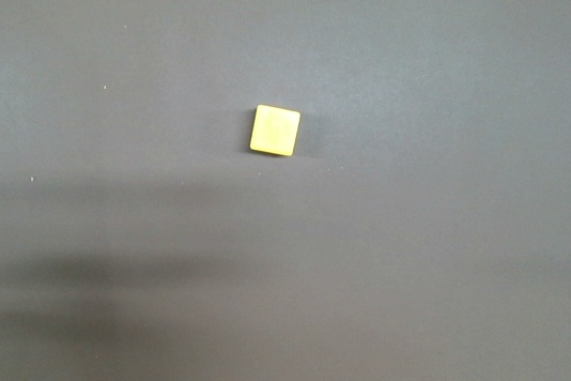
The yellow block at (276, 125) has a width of 5 cm.
